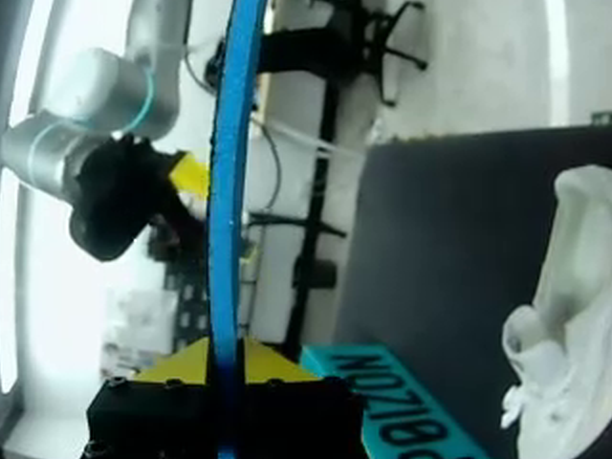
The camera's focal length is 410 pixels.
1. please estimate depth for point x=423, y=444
44.8 cm
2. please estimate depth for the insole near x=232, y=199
9.1 cm
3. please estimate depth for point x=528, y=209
44.9 cm
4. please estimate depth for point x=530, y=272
43.4 cm
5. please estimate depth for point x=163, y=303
277.9 cm
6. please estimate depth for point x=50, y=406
311.7 cm
